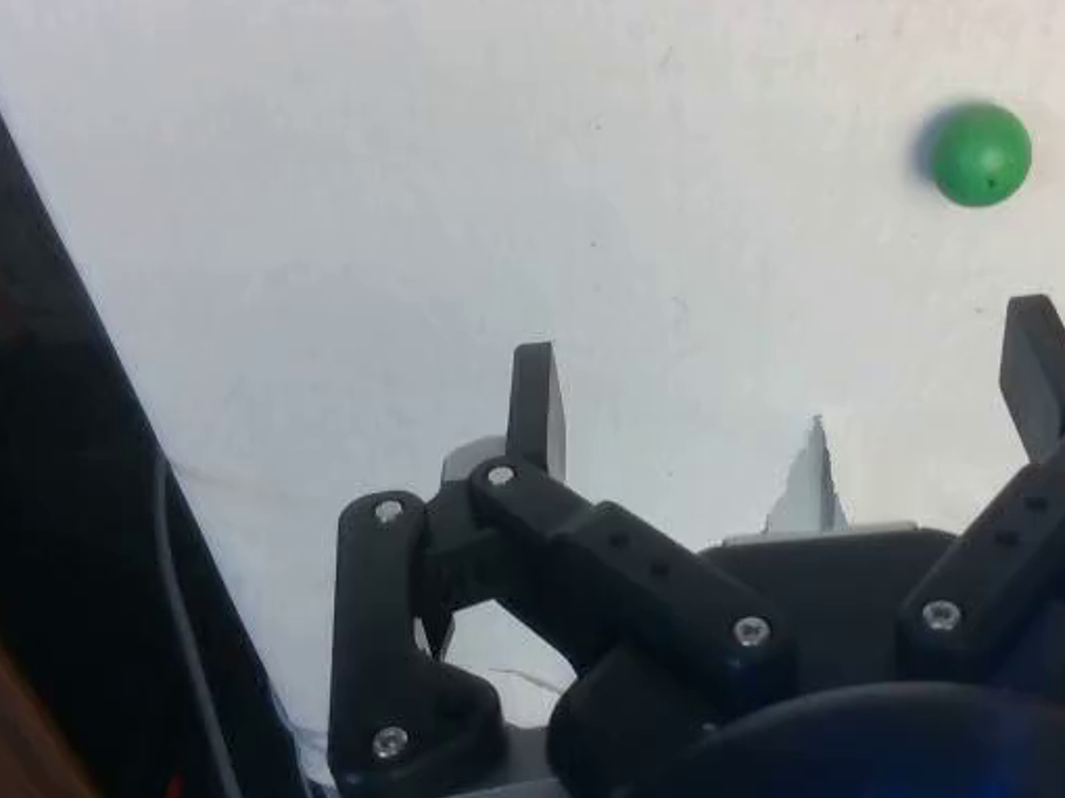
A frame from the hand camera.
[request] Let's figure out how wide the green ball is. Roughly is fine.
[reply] 41 mm
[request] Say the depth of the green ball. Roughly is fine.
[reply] 546 mm
